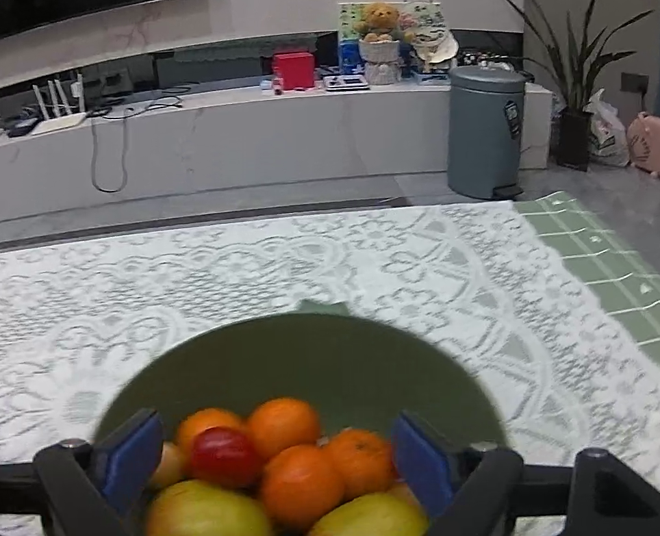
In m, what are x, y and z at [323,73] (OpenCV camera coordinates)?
(-0.013, -0.723, 1.820)

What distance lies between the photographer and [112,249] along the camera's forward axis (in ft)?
1.820

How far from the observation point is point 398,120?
1.699 m

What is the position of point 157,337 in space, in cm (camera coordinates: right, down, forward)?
(-14.6, 5.8, 41.5)

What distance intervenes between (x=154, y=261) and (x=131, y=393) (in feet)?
0.973

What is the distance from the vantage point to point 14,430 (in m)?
0.319

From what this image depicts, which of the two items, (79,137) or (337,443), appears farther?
(79,137)

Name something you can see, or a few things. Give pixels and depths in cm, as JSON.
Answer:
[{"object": "green bowl", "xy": [307, 333], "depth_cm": 29.7}, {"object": "green checked cloth", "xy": [650, 316], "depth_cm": 40.8}, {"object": "grey bin", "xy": [485, 138], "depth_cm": 152.3}]

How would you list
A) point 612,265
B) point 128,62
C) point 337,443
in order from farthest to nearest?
point 128,62, point 612,265, point 337,443

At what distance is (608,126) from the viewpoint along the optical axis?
1.808 m

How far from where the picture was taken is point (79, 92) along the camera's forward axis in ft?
5.543

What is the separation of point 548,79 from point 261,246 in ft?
5.835

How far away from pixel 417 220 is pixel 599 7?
1.897m

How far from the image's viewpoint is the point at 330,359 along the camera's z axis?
29.9 cm

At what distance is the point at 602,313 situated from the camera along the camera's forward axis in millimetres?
415

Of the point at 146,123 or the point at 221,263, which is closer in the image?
the point at 221,263

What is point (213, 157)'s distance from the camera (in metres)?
1.688

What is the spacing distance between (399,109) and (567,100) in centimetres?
72.2
